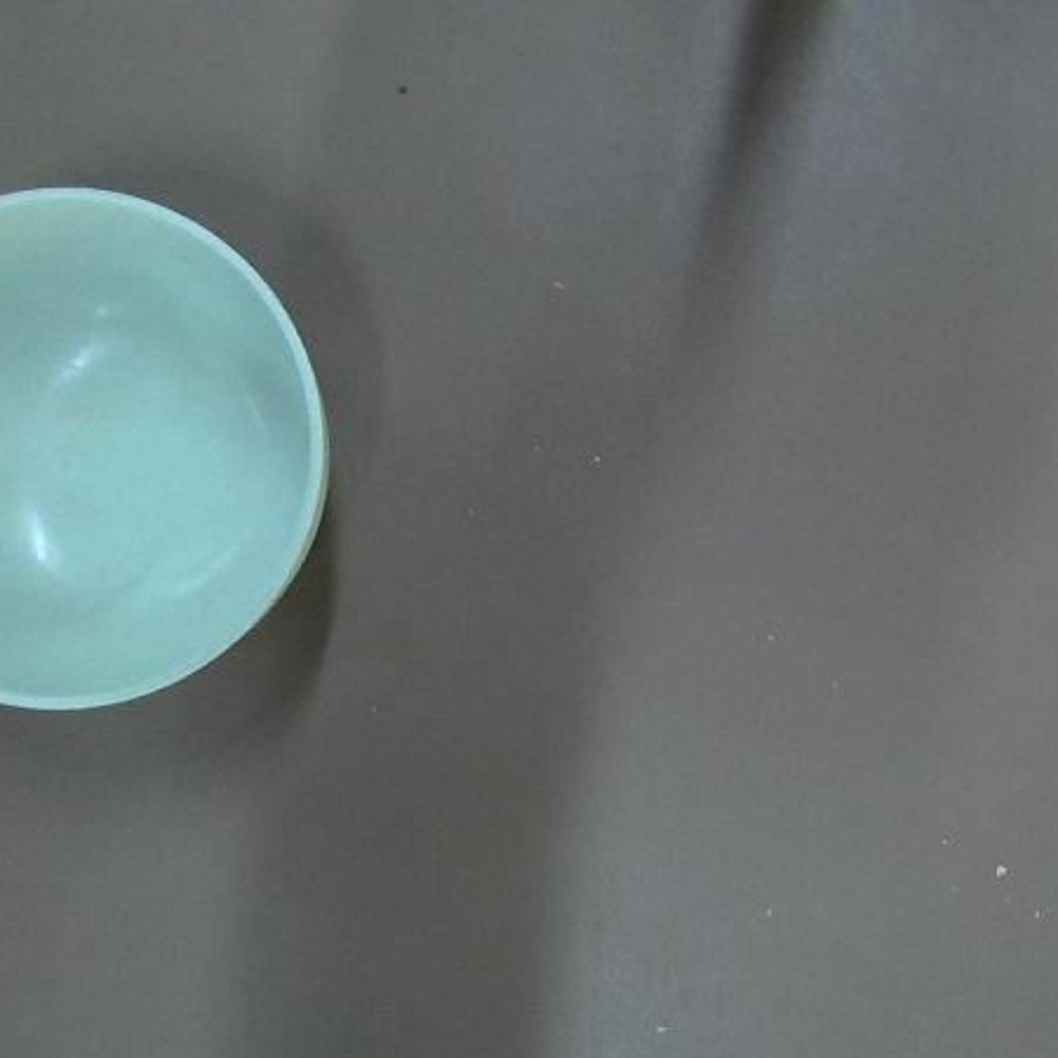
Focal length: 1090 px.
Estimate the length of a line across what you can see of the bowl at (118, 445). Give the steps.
True size ≈ 13.2 cm
Opposite edges: (116, 193), (116, 701)
Size in pixels = 701 - 193 = 508 px
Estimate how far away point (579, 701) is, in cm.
33.6
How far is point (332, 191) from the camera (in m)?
0.338
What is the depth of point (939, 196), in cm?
34.0
